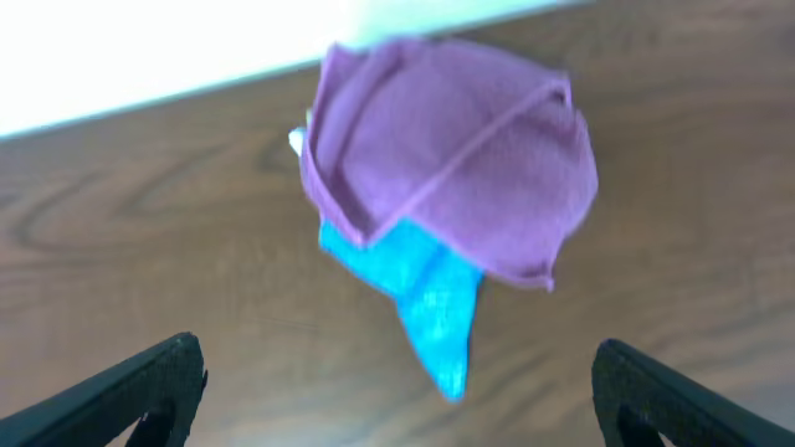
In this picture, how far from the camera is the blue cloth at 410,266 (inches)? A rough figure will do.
Roughly 11 inches
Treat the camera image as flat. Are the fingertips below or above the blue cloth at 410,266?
Below
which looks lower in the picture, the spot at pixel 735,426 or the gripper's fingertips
The spot at pixel 735,426
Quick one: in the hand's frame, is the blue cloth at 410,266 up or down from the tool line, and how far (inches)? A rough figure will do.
3 inches down
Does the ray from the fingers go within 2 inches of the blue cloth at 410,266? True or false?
False
